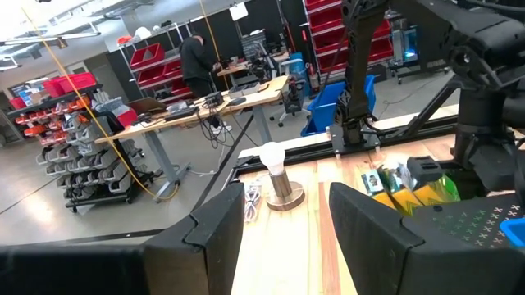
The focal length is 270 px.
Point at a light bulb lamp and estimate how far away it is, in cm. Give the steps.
Pixel: (289, 197)
Edge pixels: (277, 143), (287, 210)
Apparent size = √((287 - 277)² + (210 - 143)²) = 68 px
Actual size ≈ 15.7 cm
Distance from the camera = focal length · actual size / apparent size = 270 · 15.7 / 68 = 62.3 cm
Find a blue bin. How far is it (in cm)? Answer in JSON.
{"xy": [323, 113], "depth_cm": 192.8}
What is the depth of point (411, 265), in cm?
5.7
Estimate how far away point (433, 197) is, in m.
0.396
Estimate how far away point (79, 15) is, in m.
4.718
